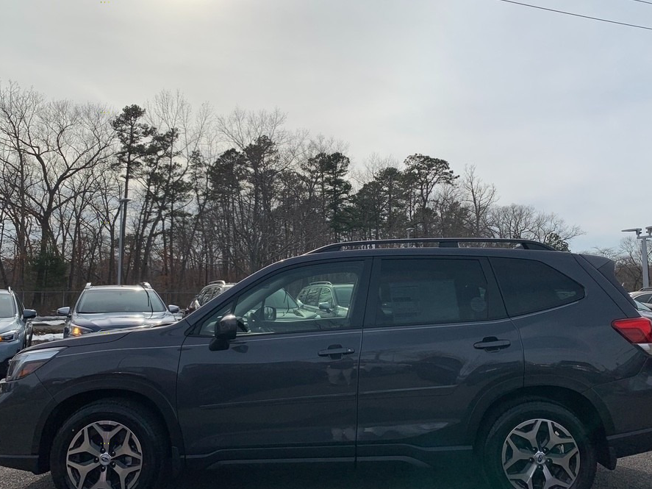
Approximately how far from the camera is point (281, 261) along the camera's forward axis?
443 cm

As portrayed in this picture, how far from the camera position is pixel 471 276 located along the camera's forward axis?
4.27 metres

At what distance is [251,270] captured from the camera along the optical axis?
39.4 metres

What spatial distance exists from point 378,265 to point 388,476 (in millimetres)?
1835

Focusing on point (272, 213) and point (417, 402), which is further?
point (272, 213)

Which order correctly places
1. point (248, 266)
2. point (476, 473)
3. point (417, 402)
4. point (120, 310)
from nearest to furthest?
1. point (417, 402)
2. point (476, 473)
3. point (120, 310)
4. point (248, 266)

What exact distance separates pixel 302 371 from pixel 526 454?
168 centimetres

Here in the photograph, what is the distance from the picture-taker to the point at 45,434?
160 inches

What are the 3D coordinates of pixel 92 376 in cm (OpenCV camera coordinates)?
(-163, 92, 398)

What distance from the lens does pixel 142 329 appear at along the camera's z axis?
4.25 metres

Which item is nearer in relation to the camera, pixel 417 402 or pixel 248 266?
pixel 417 402

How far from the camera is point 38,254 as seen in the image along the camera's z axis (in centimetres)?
4036

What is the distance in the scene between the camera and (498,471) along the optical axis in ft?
13.0

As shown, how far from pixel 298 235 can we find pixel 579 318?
3616 centimetres

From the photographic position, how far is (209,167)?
44.7 meters

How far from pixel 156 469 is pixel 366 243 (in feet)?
7.62

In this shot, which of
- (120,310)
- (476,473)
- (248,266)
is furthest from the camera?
(248,266)

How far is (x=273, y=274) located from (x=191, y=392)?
1030 millimetres

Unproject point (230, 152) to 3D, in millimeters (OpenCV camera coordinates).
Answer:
(-7199, -6921, 42928)

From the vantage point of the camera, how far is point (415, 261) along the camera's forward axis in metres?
4.31

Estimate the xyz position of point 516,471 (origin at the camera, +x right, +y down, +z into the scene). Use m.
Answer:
(1.34, 1.60, 3.98)

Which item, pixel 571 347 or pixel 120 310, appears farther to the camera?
pixel 120 310

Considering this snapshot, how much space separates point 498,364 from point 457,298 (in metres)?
0.54
